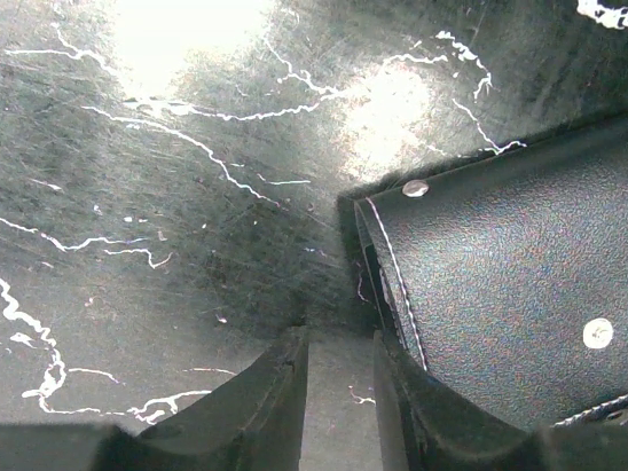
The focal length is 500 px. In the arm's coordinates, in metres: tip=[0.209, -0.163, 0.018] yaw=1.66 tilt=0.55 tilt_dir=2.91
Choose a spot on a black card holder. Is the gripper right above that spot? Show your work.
Black card holder: at (558, 258)
Where the gripper would land: (335, 333)
Gap right in the image ≈ 0.056 m
Gap up in the image ≈ 0.029 m
Image right, in the arm's axes = (cos(yaw), sin(yaw)) = (cos(1.66), sin(1.66)) = (-0.089, 0.996)
Image up, in the arm's axes = (-sin(yaw), cos(yaw)) = (-0.996, -0.089)
Move = gap right × image right + gap up × image up = 0.056 × (-0.089, 0.996) + 0.029 × (-0.996, -0.089) = (-0.034, 0.053) m
New position = tip + move = (0.209, -0.163) + (-0.034, 0.053) = (0.175, -0.110) m
Length of the move = √((-0.034)² + 0.053²) = 0.063 m
Lined up (within 0.02 m)? 0.063 ≥ 0.02, so no
